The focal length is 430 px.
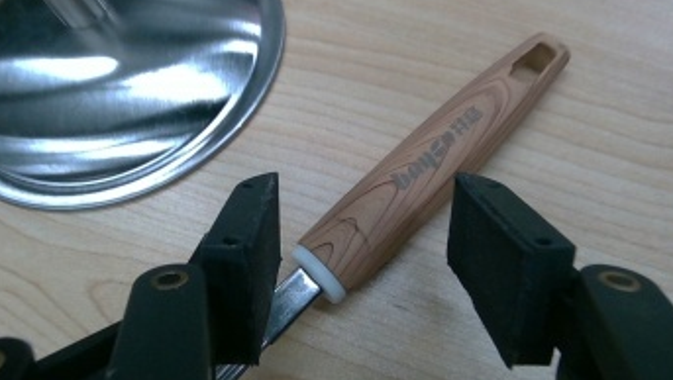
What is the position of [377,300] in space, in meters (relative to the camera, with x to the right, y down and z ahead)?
(0.013, 0.034, 0.132)

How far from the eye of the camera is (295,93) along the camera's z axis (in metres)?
0.162

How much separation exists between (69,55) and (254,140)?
0.084 meters

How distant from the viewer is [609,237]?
0.442ft

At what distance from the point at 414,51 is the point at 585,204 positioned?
0.269 feet

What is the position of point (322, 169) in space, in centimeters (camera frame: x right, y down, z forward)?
(-0.5, -0.7, 14.9)

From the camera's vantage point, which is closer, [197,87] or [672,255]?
[672,255]

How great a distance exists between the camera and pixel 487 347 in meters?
0.125

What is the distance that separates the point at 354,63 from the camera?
0.544ft

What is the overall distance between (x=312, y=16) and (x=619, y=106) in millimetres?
121

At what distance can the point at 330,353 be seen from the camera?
0.127 metres

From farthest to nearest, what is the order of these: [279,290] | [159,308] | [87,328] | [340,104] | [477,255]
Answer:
[340,104] → [87,328] → [279,290] → [477,255] → [159,308]

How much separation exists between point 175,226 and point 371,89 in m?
0.086

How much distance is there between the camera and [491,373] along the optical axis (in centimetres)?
12.2

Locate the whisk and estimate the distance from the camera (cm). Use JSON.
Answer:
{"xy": [434, 173], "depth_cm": 13.0}

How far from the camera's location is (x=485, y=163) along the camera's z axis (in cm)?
14.7

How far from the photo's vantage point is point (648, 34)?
163 mm

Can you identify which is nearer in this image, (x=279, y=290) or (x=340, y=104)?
(x=279, y=290)
